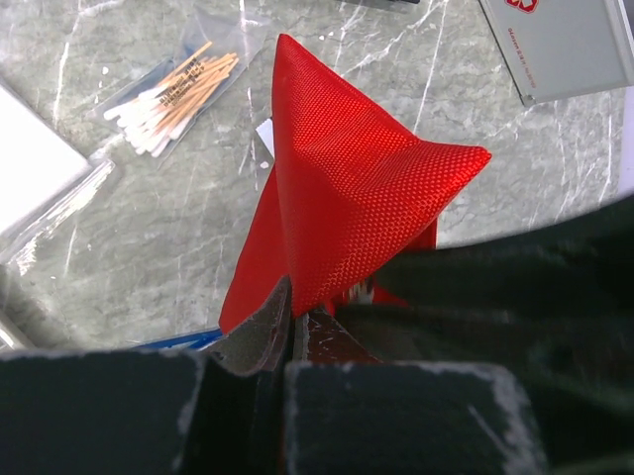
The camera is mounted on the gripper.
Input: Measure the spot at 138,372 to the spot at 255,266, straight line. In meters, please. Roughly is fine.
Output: 0.14 meters.
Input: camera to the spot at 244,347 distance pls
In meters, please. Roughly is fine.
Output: 0.08 meters.
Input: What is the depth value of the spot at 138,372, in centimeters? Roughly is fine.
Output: 3 centimeters.
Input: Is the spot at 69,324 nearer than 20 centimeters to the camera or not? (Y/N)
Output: N.
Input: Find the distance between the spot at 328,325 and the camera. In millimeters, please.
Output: 97 millimeters.
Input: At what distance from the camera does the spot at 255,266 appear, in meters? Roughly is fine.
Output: 0.18 meters.
